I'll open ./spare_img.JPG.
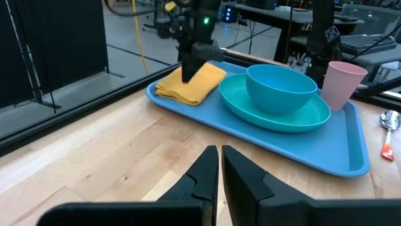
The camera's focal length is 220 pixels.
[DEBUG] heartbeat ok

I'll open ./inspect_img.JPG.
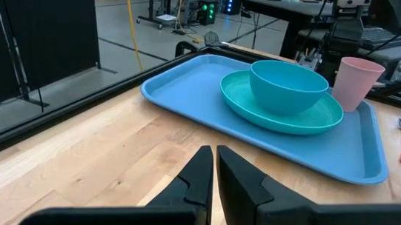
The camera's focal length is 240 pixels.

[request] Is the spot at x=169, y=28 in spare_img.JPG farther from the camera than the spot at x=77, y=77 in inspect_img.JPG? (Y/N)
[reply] N
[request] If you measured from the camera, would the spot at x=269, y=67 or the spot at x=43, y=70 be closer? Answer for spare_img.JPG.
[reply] the spot at x=269, y=67
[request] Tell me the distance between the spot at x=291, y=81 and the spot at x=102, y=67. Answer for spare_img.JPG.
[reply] 2406 mm
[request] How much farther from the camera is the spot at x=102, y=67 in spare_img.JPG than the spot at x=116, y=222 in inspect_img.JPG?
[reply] 2440 mm
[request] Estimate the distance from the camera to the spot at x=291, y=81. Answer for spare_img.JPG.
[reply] 515 mm
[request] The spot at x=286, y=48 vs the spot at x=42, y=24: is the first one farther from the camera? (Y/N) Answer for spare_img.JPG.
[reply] N
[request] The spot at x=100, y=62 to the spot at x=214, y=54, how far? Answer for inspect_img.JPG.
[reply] 2189 mm
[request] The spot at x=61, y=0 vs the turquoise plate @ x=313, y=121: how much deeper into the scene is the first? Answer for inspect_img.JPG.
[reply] 1470 mm
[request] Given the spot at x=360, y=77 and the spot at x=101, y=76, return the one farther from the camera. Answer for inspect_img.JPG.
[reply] the spot at x=101, y=76
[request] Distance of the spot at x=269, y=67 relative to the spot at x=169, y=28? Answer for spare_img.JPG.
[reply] 258 mm
